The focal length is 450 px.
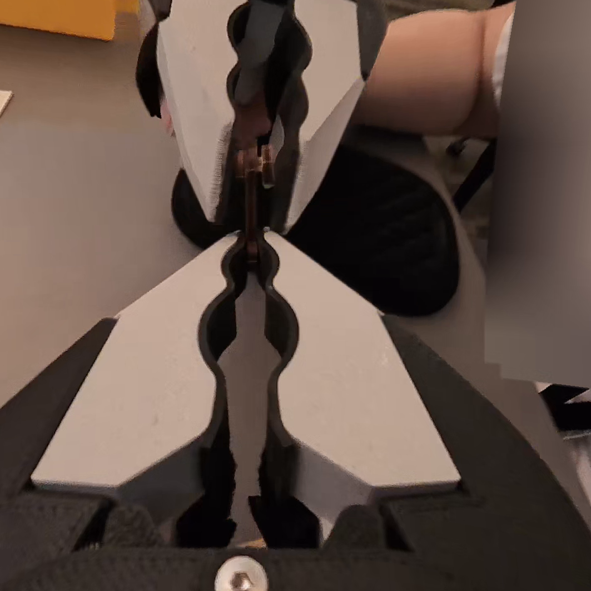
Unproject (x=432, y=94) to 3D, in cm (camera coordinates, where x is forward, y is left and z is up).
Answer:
(35.5, -10.4, 15.8)

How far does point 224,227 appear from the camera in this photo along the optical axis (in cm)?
24.1

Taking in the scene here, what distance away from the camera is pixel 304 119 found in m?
0.13

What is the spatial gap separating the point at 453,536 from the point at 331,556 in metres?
0.02

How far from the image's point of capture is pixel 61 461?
6.6 centimetres

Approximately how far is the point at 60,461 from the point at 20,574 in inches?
0.60

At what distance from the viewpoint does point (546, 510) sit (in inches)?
2.60

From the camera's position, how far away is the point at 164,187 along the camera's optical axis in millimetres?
270

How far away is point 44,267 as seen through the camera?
213 millimetres

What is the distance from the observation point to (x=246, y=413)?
0.677 feet

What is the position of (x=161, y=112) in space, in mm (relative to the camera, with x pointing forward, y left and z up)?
(181, 58, 78)

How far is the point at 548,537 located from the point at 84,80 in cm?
35.8

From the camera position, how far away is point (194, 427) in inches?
2.85

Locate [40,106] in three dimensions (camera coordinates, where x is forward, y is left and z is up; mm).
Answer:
(275, 170, 125)

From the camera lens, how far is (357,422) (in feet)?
0.25
